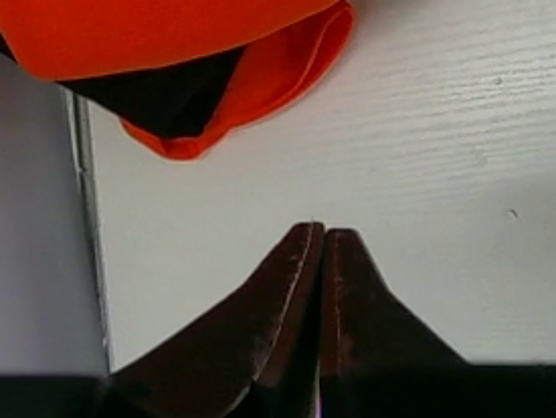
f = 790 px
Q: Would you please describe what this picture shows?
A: A dark two-fingered gripper with its tips together points toward a piece of orange and black fabric on a white surface with a faint grain.
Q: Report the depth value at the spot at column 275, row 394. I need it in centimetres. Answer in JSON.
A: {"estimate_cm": 7.4}
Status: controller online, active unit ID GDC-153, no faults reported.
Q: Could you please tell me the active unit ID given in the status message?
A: The active unit ID is GDC-153.
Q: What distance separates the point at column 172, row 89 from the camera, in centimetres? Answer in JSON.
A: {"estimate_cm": 29.4}
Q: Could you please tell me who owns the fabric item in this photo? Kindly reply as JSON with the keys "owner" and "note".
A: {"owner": null, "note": "The photo can't show who owns the fabric item."}
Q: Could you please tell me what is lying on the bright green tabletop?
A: The surface is white, not green; orange and black fabric.
